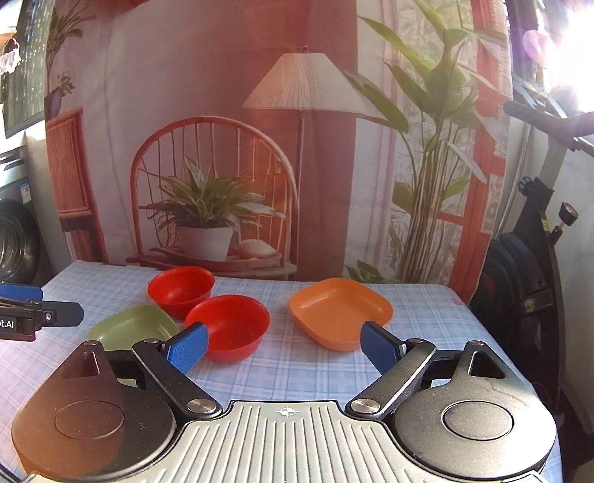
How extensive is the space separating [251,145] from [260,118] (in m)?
0.060

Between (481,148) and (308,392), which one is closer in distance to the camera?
(308,392)

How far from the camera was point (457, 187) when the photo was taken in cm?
52.8

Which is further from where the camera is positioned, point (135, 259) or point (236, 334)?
point (135, 259)

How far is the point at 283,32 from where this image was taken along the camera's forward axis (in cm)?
41.3

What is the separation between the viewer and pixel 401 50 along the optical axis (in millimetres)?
406

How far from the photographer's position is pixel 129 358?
0.251 feet

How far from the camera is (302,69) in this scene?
451mm

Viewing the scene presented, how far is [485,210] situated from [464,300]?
0.854 feet

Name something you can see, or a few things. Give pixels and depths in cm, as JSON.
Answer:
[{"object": "green plate", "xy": [137, 323], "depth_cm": 40.2}, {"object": "orange plate", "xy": [342, 312], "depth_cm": 45.3}]

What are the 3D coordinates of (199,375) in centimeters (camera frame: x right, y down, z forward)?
(-11.5, 15.7, 34.0)

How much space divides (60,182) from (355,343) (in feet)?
2.831

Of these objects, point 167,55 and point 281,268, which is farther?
point 281,268

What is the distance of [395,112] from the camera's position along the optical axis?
0.477 m

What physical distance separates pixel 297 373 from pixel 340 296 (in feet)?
0.587

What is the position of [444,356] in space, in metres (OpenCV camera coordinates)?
(0.054, 0.033, 0.078)

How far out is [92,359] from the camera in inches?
2.74

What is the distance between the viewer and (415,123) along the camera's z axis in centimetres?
48.1
